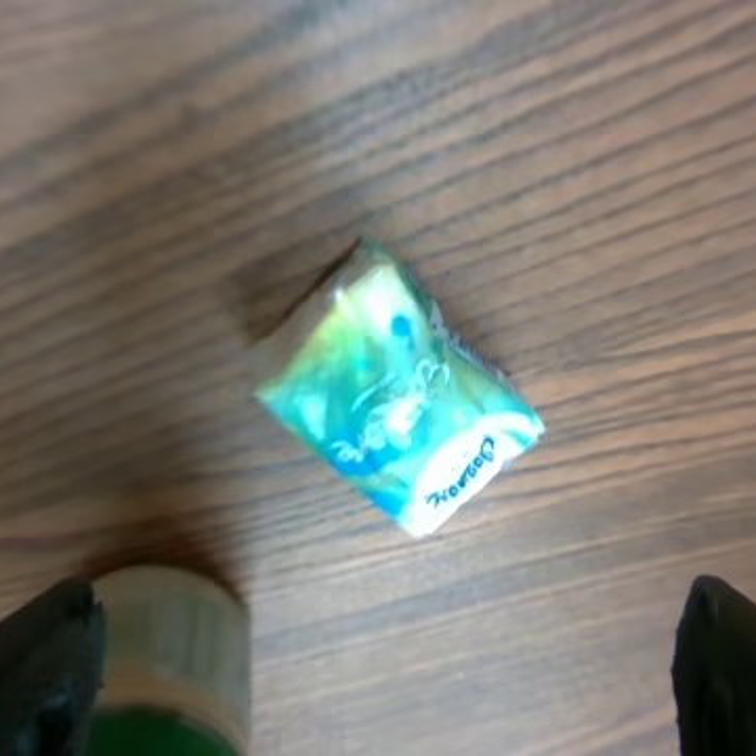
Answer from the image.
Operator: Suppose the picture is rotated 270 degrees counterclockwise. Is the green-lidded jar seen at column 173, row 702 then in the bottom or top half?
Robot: top
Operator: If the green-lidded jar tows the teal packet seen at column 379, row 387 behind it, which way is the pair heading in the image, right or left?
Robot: left
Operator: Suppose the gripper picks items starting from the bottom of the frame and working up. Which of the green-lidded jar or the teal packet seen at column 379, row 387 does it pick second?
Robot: the teal packet
